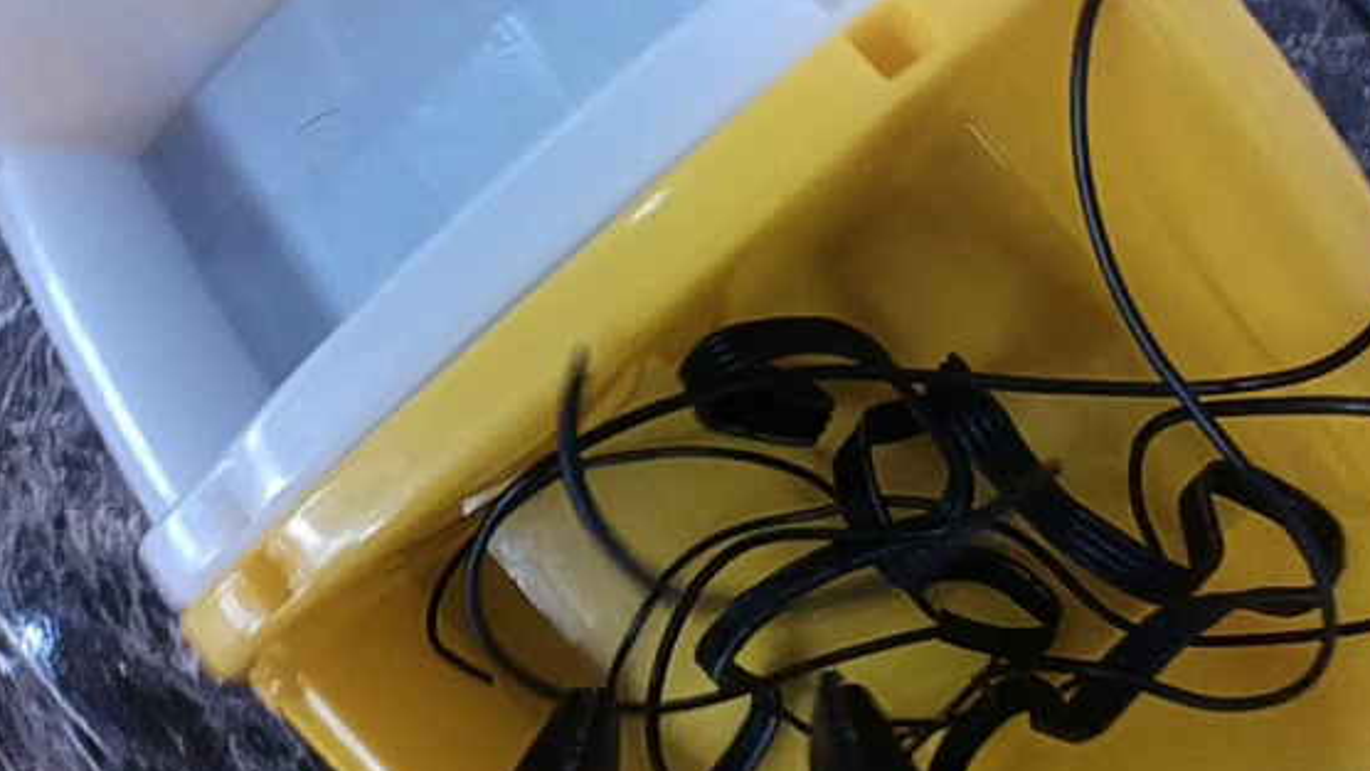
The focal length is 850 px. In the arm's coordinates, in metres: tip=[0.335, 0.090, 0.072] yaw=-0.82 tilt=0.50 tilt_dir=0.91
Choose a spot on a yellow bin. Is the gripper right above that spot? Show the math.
Yellow bin: at (1228, 149)
Spot straight below the gripper: (743, 586)
Gap right in the picture ≈ 0.058 m
Gap up in the picture ≈ 0.066 m
Picture right, in the arm's axes = (cos(yaw), sin(yaw)) = (cos(-0.82), sin(-0.82)) = (0.682, -0.731)
Picture up, in the arm's axes = (-sin(yaw), cos(yaw)) = (0.731, 0.682)
Move = gap right × picture right + gap up × picture up = 0.058 × (0.682, -0.731) + 0.066 × (0.731, 0.682) = (0.088, 0.003) m
New position = tip + move = (0.335, 0.090) + (0.088, 0.003) = (0.423, 0.093) m
Distance to move = √(0.088² + 0.003²) = 0.088 m
Lined up (within 0.02 m)? 0.088 ≥ 0.02, so no
